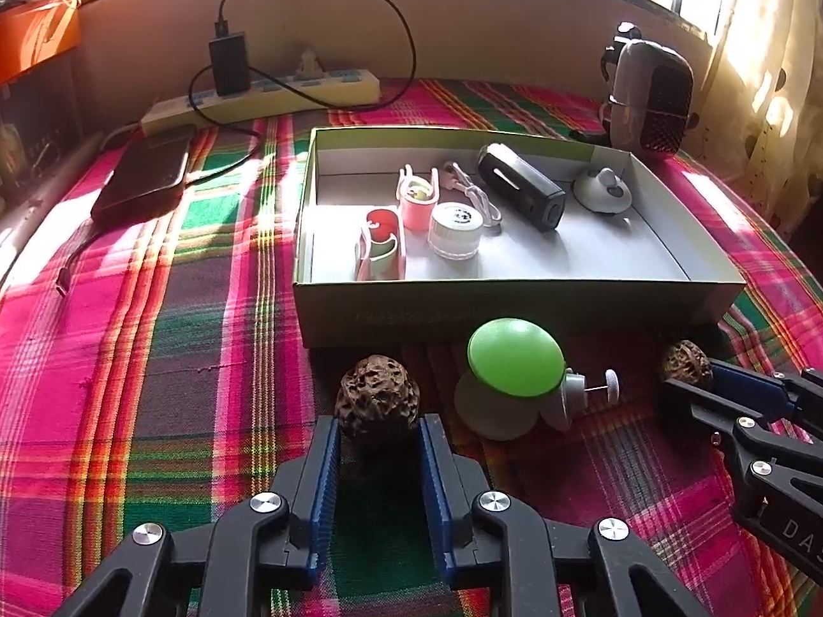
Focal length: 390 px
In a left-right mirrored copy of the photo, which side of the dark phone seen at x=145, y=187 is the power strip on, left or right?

left

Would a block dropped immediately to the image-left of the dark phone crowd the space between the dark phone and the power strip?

no

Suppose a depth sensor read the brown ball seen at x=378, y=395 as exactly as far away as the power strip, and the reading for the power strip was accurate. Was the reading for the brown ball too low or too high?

too high

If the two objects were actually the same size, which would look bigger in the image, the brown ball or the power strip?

the brown ball

